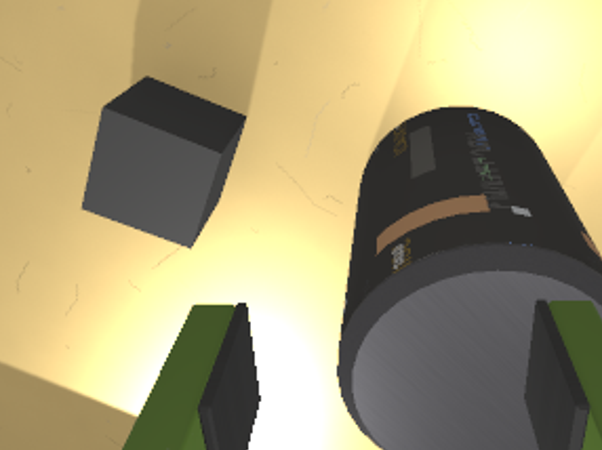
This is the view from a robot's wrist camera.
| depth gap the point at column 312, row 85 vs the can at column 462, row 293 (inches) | 4 |
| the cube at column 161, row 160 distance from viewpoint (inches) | 8 |
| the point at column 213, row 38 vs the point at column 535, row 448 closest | point at column 535, row 448 |
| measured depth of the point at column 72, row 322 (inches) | 12 |
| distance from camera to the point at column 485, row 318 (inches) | 5 |
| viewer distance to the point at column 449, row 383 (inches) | 6 |
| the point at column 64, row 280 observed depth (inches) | 11 |
